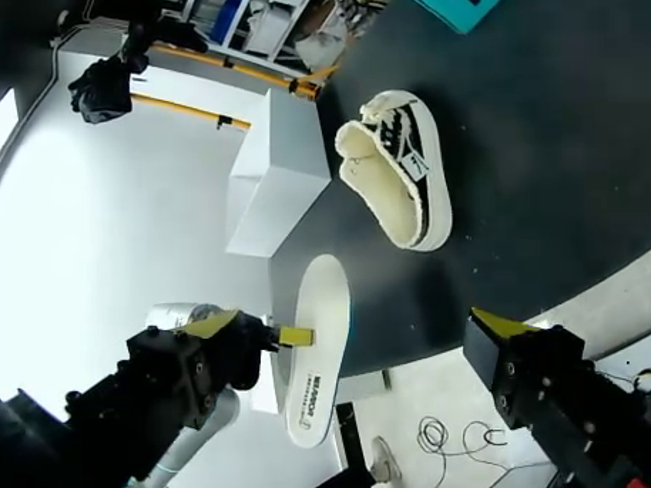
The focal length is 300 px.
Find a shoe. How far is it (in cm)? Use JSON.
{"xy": [379, 451], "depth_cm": 126.2}
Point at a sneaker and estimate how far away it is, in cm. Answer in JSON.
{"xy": [389, 150], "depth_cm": 34.5}
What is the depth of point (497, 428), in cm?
84.0
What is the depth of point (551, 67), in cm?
26.3
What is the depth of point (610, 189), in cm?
20.4
